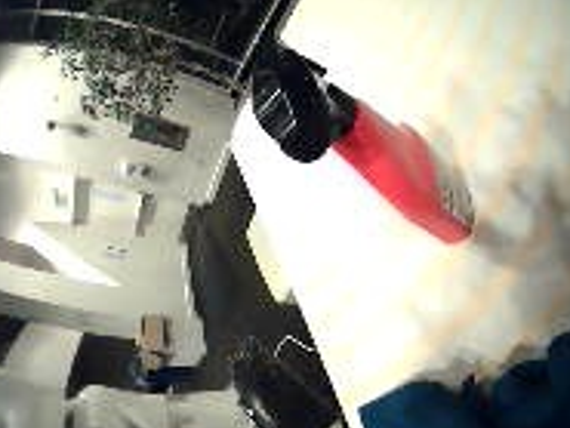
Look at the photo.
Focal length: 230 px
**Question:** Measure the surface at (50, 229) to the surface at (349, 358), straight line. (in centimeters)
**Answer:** It comes to 449.6 centimeters.

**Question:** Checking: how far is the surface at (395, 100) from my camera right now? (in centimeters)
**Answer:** The depth is 36.5 centimeters.

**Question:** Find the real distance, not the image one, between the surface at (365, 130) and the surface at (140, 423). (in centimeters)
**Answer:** My estimate is 47.8 centimeters.

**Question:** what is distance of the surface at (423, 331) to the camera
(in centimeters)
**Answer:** It's roughly 24.4 centimeters from the lens.

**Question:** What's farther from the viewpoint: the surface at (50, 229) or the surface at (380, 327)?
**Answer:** The surface at (50, 229) is farther.

